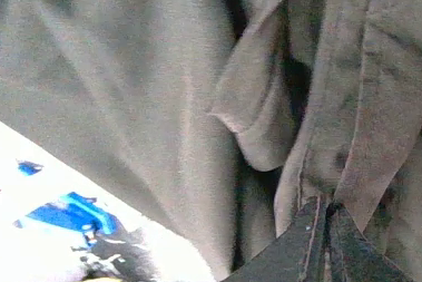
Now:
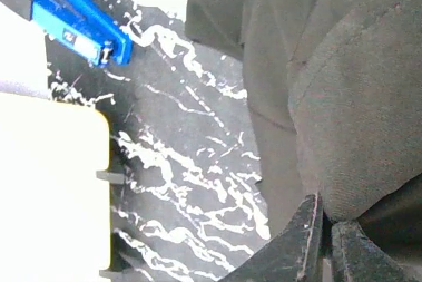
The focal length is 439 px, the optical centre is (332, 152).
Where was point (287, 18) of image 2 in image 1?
out of view
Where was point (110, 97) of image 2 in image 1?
[118, 257]
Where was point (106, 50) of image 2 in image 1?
[89, 233]
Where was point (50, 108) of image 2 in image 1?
out of view
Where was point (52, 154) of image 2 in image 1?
out of view
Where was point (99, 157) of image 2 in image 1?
out of view
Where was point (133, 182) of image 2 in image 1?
out of view
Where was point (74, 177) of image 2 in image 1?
out of view
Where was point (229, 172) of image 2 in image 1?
out of view
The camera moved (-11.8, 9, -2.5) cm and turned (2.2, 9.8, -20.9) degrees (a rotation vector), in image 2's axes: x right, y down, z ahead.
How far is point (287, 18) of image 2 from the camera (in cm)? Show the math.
In image 1: out of view, so can't triangulate
Depth by eye ≈ 19.5 cm
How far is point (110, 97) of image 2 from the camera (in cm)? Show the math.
In image 1: (118, 257)
Lens distortion: small
Corrected for the turn = (118, 257) rotated by (-2.2, -9.8, 20.9) degrees = (-16, 179)
Disparity in x = -16 - 110 = -126 px
Pixels from centre = -16 - 332 = -348 px
Depth = (focal length × move right - pixels from centre × move ahead) / disparity = (439 × (-11.8) - (-348) × (-2.5)) / (-126) = (-5180.2 - 870) / (-126) = -6050.2 / (-126) = 48.0 cm
